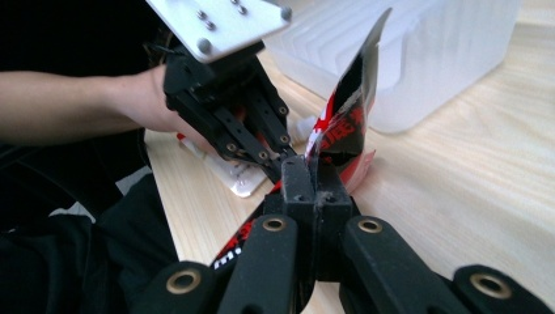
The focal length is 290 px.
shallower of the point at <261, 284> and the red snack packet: the point at <261, 284>
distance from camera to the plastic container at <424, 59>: 18.2 centimeters
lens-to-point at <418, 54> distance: 17.7 centimeters
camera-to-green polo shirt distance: not in frame
